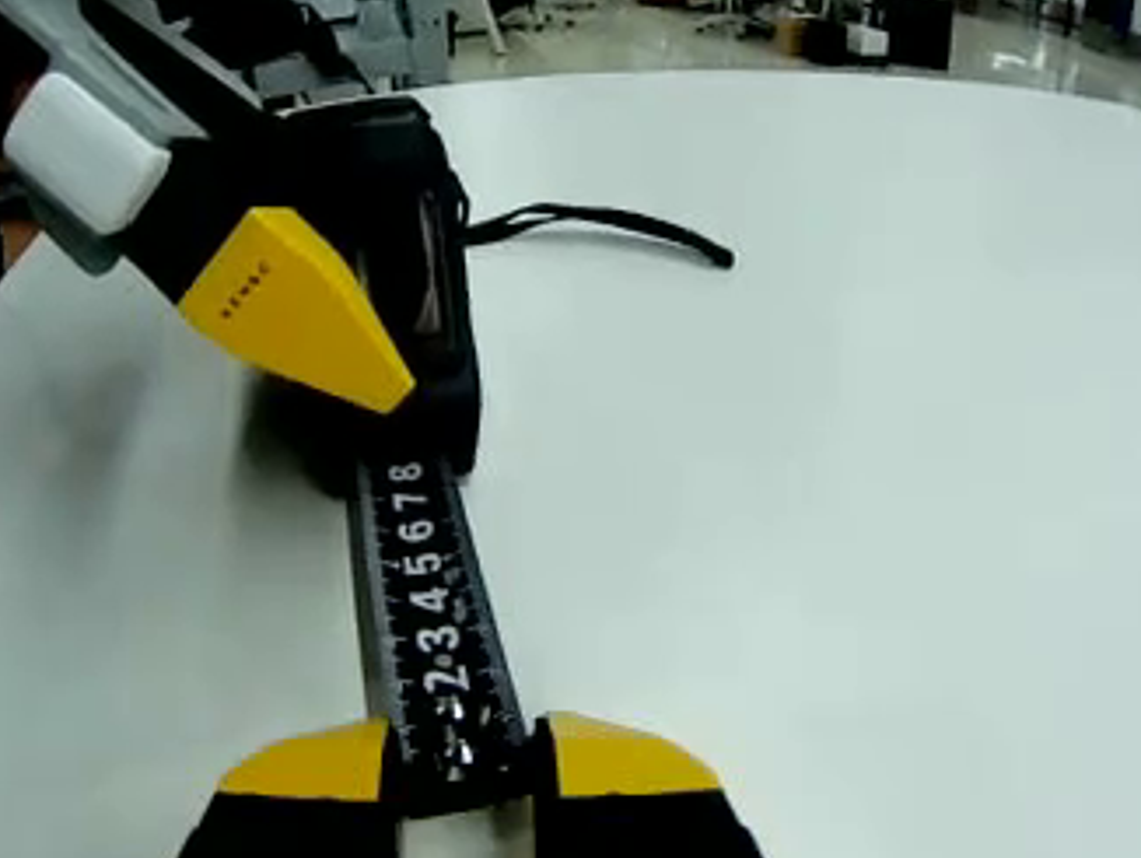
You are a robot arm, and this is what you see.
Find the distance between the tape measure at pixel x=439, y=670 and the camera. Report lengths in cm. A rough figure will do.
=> 13cm
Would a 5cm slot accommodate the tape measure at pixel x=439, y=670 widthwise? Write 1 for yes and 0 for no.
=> 1
